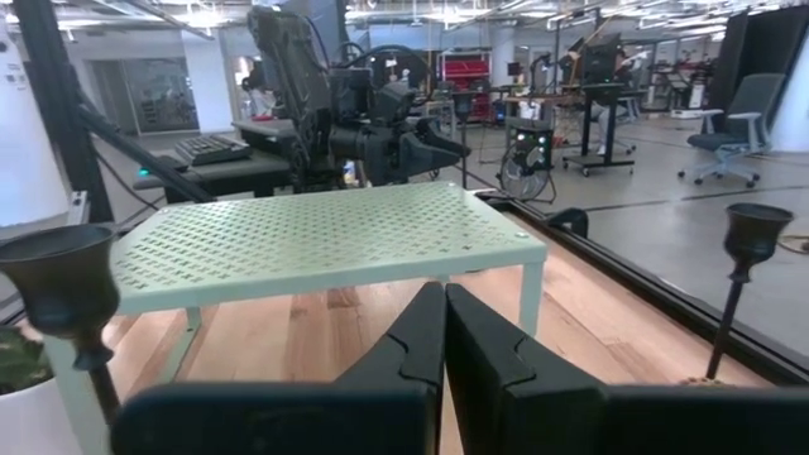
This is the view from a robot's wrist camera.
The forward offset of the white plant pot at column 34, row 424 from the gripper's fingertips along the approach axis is 10.9 centimeters.
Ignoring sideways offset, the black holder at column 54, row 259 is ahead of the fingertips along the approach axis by 1.5 centimeters.
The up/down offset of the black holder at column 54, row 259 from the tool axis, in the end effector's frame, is 0.5 centimeters up.
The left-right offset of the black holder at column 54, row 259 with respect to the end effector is 11.6 centimeters to the left.
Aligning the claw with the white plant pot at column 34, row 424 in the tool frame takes 25.4 centimeters to the left and 15.7 centimeters down.
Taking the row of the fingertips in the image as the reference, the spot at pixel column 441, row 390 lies below it.
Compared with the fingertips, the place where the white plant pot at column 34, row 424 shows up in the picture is lower.
